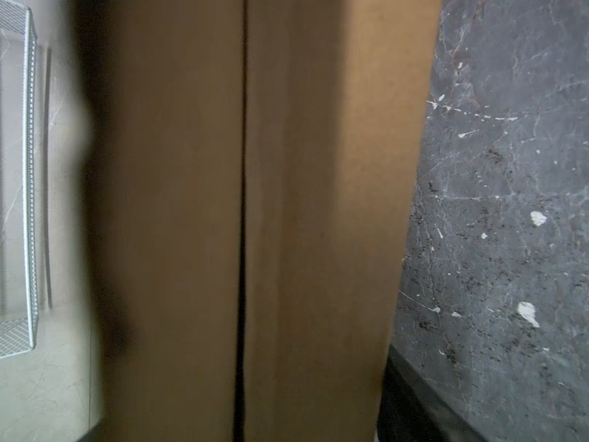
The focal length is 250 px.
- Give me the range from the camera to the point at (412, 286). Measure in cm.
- Measured from the camera, the point at (412, 286) is 20.9 cm away.
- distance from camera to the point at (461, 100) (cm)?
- The distance from the camera to the point at (461, 100) is 17.8 cm.
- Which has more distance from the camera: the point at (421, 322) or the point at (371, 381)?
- Ranking the point at (371, 381) and the point at (421, 322) by depth, the farther comes out as the point at (421, 322).
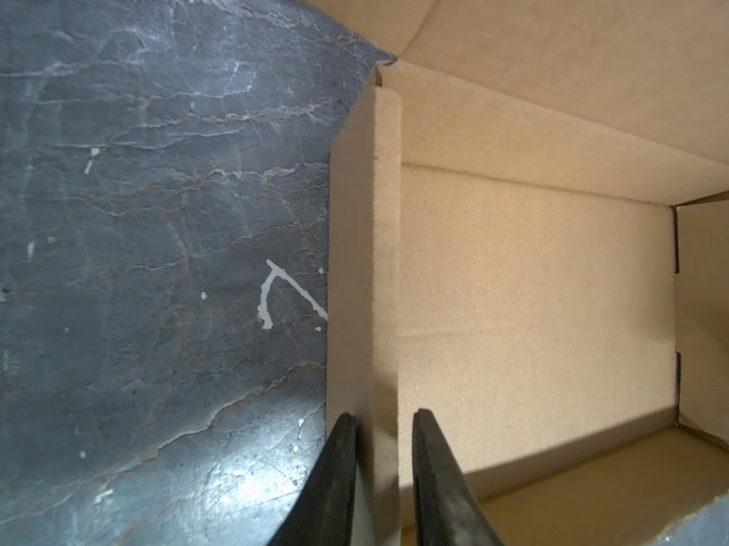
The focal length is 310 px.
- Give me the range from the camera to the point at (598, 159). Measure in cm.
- Measured from the camera, the point at (598, 159) is 13.5 cm away.
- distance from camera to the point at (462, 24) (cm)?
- The distance from the camera to the point at (462, 24) is 5.9 cm.
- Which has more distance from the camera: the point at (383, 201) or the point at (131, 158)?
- Ranking the point at (131, 158) and the point at (383, 201) by depth, the farther comes out as the point at (131, 158).
